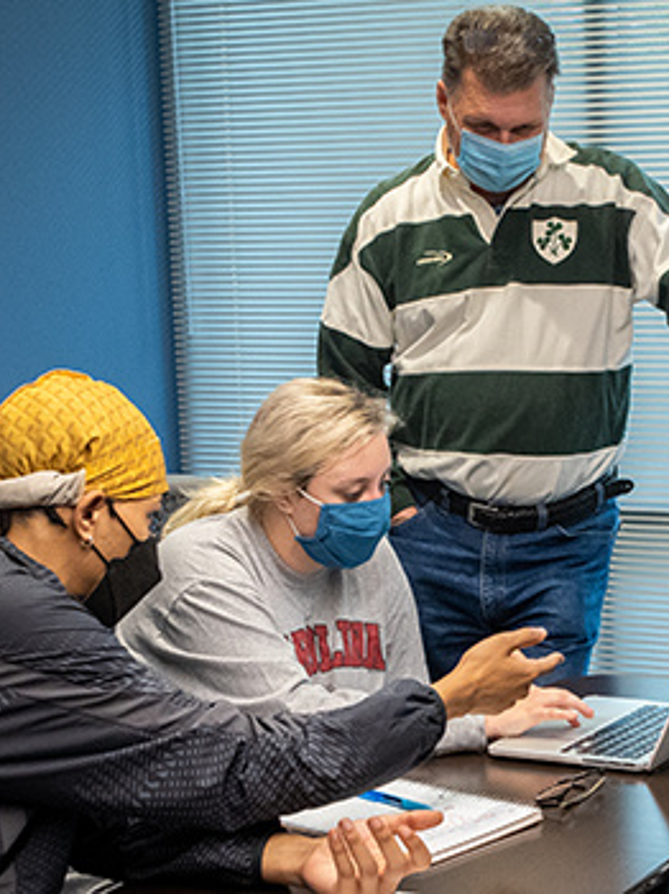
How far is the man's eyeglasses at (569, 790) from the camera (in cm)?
196.3
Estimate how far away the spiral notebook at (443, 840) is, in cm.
187.0
